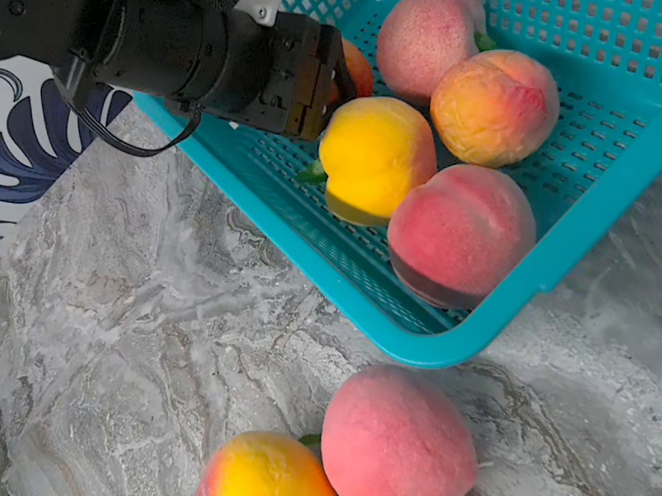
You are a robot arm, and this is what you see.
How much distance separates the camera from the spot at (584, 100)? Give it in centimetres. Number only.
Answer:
38.1
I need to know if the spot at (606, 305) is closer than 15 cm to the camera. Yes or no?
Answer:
No
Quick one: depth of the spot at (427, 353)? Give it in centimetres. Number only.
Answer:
23.5
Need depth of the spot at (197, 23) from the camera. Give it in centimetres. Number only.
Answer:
28.3
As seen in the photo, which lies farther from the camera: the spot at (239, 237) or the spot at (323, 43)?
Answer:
spot at (239, 237)
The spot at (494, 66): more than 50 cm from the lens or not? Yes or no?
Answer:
No
